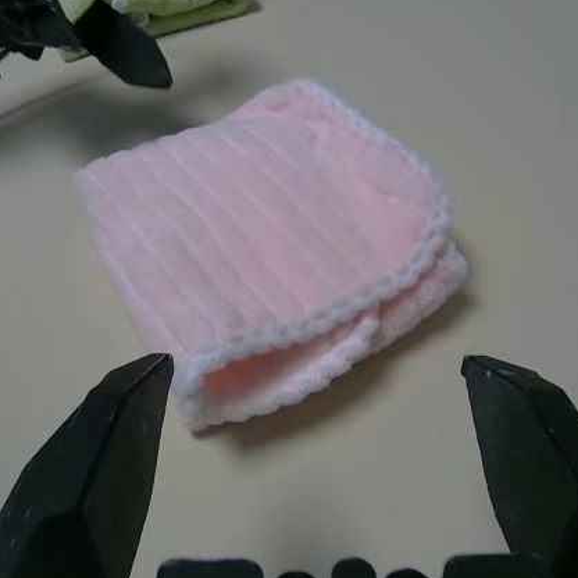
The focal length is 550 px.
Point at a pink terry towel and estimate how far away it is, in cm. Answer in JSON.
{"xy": [275, 243], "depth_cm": 22.6}
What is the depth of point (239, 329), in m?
0.197
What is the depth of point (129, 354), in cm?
23.3
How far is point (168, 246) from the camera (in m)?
0.228
